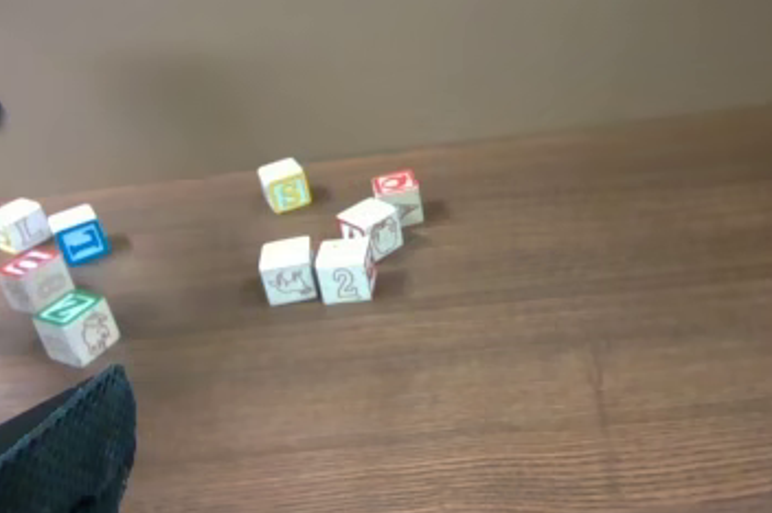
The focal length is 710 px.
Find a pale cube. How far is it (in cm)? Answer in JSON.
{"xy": [77, 329], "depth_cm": 40.7}
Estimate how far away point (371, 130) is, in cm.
64.0
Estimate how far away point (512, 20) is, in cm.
60.7
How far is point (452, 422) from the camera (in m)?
0.345
